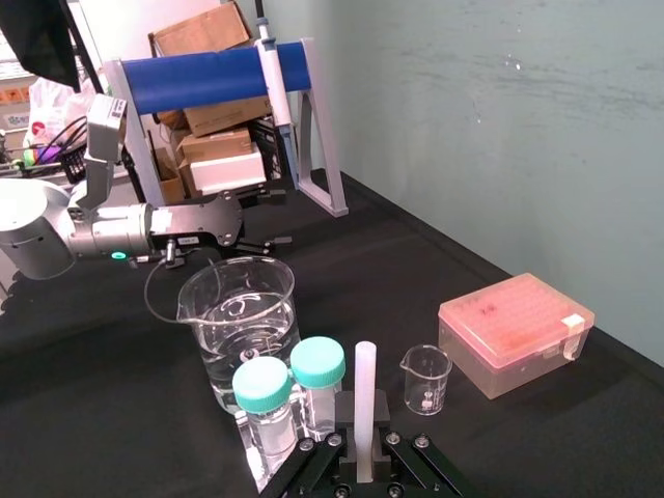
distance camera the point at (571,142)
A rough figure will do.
Approx. 68 cm
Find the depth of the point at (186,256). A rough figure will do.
Approx. 62 cm
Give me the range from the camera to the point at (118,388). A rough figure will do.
Approx. 40 cm
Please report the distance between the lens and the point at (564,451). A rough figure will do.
Approx. 32 cm
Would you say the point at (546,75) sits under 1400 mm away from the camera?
Yes
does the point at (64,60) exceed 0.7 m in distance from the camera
Yes
